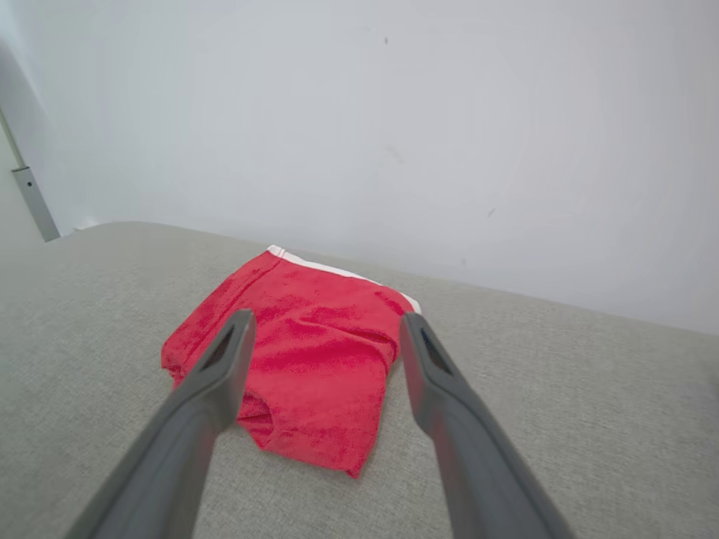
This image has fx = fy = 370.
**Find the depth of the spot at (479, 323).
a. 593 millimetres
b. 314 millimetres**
b. 314 millimetres

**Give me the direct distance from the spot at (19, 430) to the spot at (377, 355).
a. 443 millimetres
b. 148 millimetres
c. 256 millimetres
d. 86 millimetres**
c. 256 millimetres

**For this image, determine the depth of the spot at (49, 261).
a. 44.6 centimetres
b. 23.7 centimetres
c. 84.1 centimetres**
a. 44.6 centimetres

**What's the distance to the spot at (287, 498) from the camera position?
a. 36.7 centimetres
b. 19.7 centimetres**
b. 19.7 centimetres

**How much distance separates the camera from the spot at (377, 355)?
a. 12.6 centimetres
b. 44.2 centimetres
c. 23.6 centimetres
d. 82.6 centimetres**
c. 23.6 centimetres

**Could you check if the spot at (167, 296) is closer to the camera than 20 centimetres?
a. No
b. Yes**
a. No

